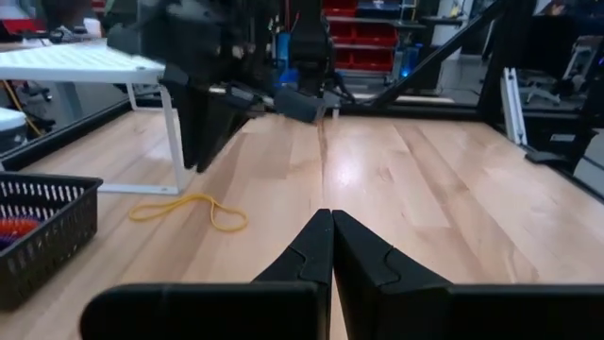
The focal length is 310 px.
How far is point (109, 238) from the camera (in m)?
0.28
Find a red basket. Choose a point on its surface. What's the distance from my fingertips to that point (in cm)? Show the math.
Where the fingertips would meet: pixel (332, 226), depth: about 11.0 cm
Red basket: pixel (376, 34), depth: about 335.7 cm
Forward = object depth - fingertip depth = 335.7 - 11.0 = 324.7 cm
Right of the fingertips: about 78.0 cm
Down from the fingertips: about -154.5 cm
Distance = sqrt(forward^2 + right^2 + down^2) = sqrt(324.7^2 + 78.0^2 + (-154.5)^2) = 367.9 cm
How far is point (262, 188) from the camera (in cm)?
36.9
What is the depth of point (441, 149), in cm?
49.3
